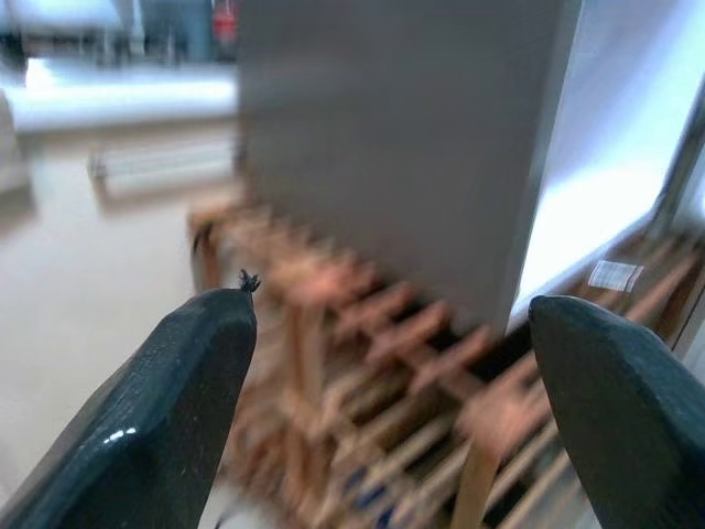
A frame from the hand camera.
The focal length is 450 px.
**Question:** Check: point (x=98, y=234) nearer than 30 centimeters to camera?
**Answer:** no

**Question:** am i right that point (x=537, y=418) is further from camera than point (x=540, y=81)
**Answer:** yes

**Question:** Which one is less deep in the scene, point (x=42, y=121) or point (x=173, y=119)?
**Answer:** Point (x=42, y=121) is closer.

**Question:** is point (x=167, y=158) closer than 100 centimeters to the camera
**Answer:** yes

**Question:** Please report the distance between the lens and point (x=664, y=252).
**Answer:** About 66.2 centimeters from the camera.

